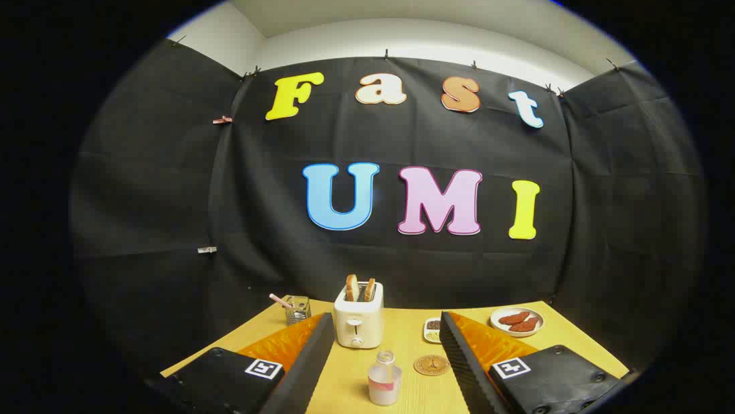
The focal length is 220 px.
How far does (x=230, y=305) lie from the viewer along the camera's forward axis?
852 millimetres

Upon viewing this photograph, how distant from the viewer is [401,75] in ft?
3.016

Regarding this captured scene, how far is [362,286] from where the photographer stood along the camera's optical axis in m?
0.638

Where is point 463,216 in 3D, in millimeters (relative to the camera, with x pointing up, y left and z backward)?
(-38, -398, -854)

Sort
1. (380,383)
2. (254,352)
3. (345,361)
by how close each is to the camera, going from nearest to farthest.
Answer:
(254,352) < (380,383) < (345,361)

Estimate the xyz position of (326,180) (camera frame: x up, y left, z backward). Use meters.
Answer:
(0.127, 0.171, -0.898)

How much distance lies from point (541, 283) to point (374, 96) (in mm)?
1352

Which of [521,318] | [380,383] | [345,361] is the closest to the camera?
[380,383]

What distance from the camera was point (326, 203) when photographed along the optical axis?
891 mm

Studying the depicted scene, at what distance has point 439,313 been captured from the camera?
2.246 feet

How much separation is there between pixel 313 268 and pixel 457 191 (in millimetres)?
707

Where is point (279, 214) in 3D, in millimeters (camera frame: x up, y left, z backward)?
(-28, 369, -878)

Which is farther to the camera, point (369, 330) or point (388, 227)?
point (388, 227)

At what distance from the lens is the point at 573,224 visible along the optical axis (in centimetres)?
78.9

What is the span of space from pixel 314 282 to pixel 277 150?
68.8 cm

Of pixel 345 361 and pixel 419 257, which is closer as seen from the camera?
pixel 345 361

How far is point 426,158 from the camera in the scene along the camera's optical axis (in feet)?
2.890

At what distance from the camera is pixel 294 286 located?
2.862ft

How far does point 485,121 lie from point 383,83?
1.745ft

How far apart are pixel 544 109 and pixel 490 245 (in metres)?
1.008

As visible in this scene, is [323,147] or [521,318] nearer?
[521,318]

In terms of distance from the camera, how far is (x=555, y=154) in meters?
0.839

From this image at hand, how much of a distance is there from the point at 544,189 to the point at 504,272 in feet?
1.712
